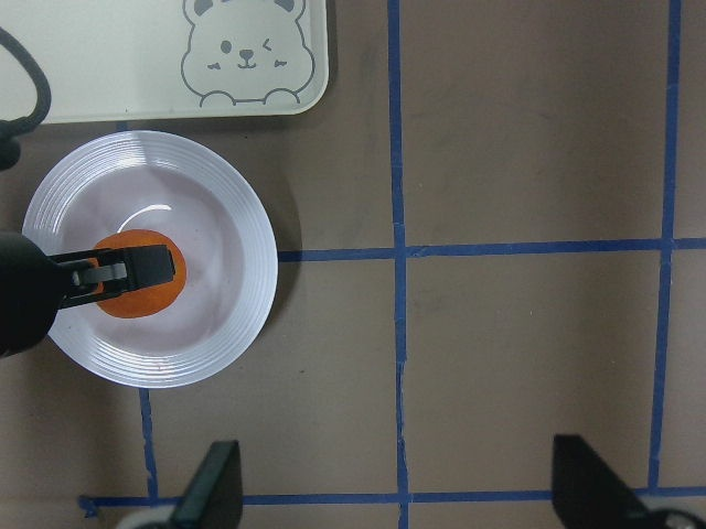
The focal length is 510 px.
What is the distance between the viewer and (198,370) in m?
0.452

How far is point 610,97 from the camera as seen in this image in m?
0.438

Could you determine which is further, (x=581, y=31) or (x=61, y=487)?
(x=61, y=487)

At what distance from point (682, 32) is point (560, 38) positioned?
0.337ft

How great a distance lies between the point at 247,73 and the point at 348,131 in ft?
0.328

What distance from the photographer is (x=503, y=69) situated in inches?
17.23

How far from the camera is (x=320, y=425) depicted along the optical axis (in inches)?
19.16

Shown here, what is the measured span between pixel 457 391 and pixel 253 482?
21.7 cm

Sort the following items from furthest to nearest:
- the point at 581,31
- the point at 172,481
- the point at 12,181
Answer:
1. the point at 172,481
2. the point at 12,181
3. the point at 581,31

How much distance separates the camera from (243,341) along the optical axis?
1.468 feet

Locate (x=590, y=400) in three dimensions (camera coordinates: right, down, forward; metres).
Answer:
(0.216, 0.131, 0.477)

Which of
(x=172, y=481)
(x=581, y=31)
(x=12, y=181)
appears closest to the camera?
(x=581, y=31)

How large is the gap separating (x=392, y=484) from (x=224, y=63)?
419 millimetres

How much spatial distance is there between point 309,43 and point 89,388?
380mm

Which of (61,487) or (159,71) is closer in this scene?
(159,71)

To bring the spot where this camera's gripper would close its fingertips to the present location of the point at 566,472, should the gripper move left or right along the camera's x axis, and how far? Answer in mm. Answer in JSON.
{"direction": "right", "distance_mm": 45}

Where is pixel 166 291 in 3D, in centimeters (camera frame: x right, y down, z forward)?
(-15.5, 2.4, 40.9)

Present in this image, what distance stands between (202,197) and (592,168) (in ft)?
1.120

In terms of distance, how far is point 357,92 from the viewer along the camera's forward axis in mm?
443

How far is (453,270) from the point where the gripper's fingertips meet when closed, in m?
0.317

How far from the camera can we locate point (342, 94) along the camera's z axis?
1.456 ft

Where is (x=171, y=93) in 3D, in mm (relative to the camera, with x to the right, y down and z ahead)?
(-164, -147, 445)

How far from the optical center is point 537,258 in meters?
0.460

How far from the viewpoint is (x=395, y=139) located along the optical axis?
448 millimetres

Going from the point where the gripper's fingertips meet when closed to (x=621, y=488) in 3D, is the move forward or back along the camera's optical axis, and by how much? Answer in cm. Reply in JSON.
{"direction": "back", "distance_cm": 4.3}

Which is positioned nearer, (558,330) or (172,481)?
(558,330)

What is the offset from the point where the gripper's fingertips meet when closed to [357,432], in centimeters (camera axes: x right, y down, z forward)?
(-1.2, 10.4, 32.7)
